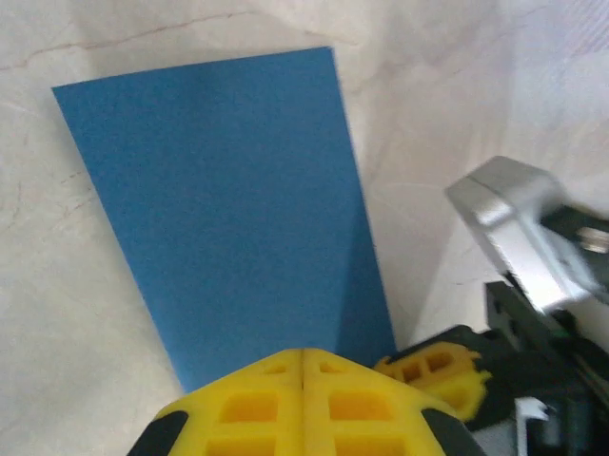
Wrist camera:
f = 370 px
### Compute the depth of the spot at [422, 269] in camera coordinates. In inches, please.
Approximately 7.4 in.

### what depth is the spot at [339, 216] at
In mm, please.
Its depth is about 146 mm.

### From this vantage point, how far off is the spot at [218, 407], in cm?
It's about 6.6 cm away.

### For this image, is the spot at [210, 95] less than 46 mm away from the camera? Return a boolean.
false

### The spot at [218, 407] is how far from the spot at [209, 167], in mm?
Roughly 67 mm in a straight line.

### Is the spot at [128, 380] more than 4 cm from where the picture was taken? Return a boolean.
true

